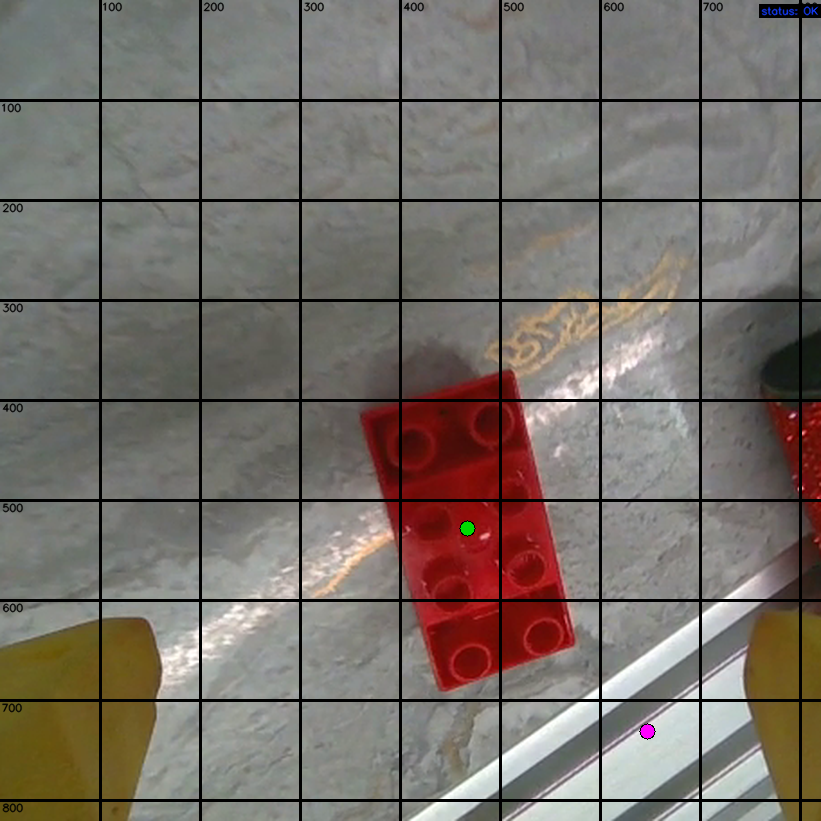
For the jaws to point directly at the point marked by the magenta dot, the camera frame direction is down.
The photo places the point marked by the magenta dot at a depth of 18.6 centimetres.
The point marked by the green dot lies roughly 5.1 centimetres from the fingertips.
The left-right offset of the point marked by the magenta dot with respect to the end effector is 5.3 centimetres to the right.
